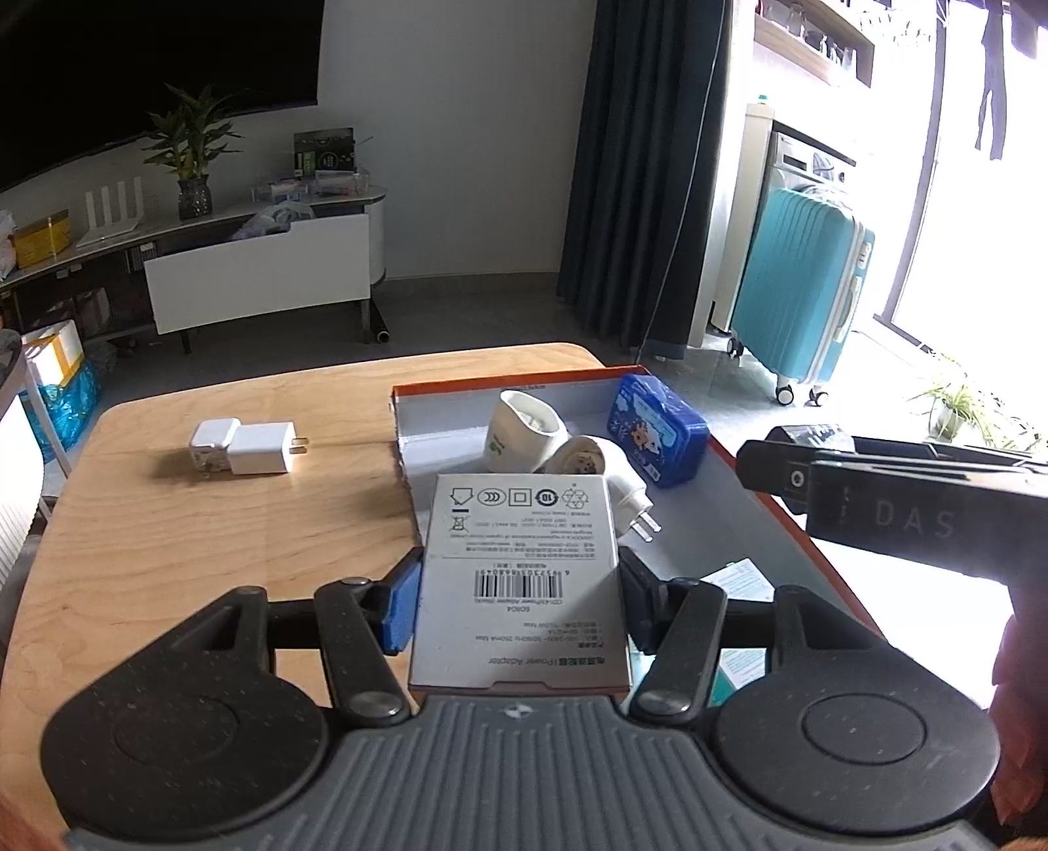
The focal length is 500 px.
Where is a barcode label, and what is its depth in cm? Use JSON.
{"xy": [511, 583], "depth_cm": 12.9}
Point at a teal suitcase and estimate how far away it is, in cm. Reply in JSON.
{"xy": [809, 252], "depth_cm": 98.9}
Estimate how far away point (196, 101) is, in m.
0.695
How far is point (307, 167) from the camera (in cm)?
103.5
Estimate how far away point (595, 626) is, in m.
0.120
